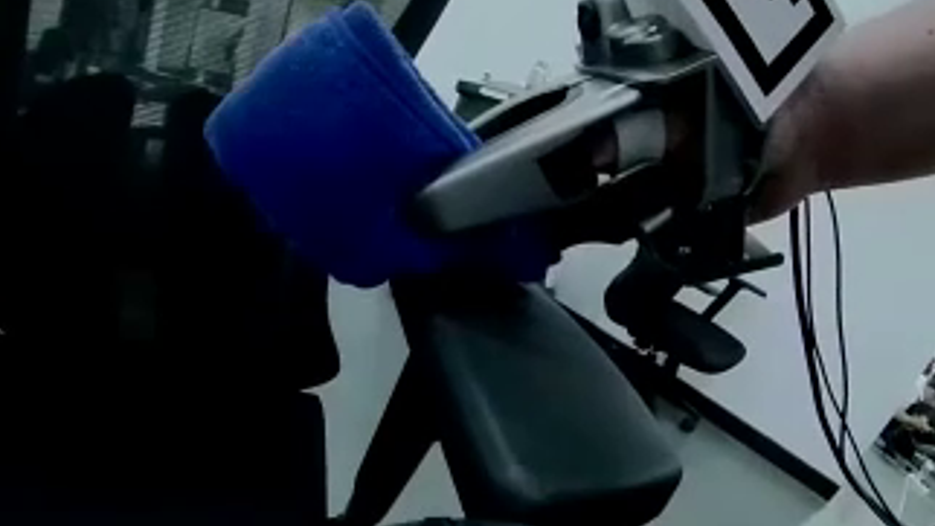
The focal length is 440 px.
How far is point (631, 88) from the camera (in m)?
0.15
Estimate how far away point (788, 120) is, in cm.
14.8
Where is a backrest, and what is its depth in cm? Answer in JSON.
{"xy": [114, 33], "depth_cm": 33.0}
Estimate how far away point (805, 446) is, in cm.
167.2
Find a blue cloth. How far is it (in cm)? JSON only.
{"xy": [335, 132], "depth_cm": 15.8}
